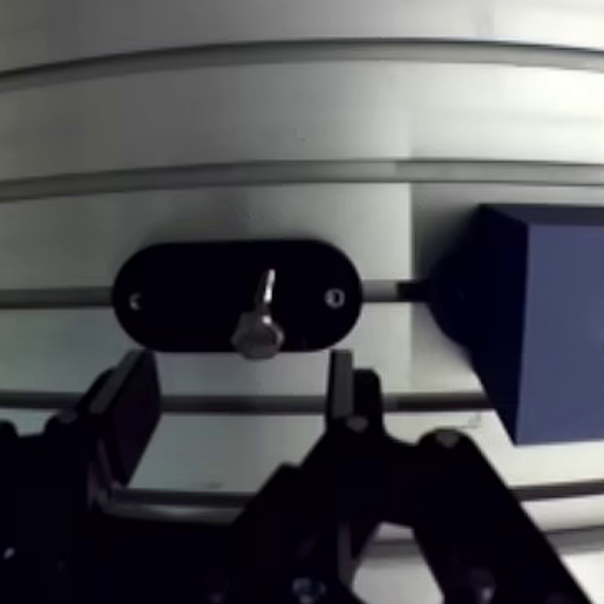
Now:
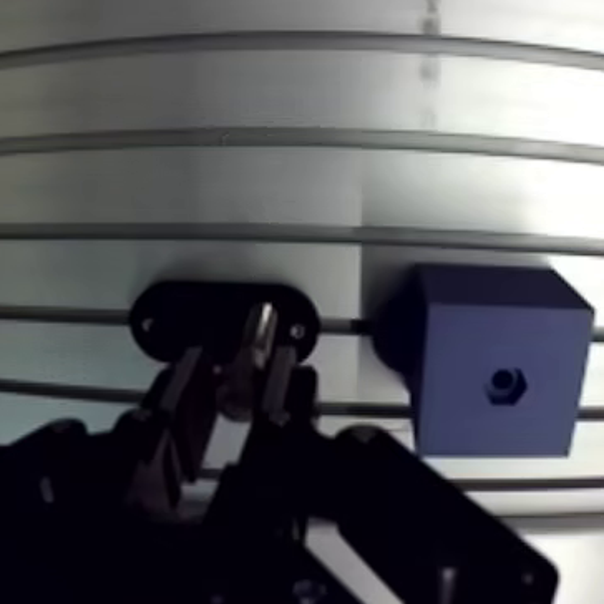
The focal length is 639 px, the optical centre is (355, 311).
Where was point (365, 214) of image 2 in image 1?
[414, 144]
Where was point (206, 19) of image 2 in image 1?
out of view
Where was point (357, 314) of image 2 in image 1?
[409, 274]
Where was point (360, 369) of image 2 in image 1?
[414, 348]
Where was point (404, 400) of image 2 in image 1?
[473, 386]
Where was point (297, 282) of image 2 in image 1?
[330, 236]
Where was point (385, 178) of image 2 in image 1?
[435, 99]
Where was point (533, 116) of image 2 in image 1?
out of view
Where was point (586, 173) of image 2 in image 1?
out of view
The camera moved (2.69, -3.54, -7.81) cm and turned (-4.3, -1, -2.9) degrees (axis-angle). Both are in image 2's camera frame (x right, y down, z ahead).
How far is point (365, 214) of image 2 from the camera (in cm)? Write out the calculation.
Same point in image 1: (414, 144)
Lens distortion: small
With the camera's turn undone = (414, 144) rotated by (4.3, 1, 2.9) degrees = (437, 95)
Shift in y = 95 − 214 = -119 px
Pixels from centre = 95 − 311 = -216 px
Depth = (focal length × move down − pixels from centre × move ahead) / shift = (639 × (-3.54) − (-216) × (-7.81)) / (-119) = (-2262.06 − 1686.96) / (-119) = -3949.02 / (-119) = 33.2 cm
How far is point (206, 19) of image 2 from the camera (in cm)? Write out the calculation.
Same point in image 1: out of view, so can't triangulate
Depth by eye ≈ 29.1 cm
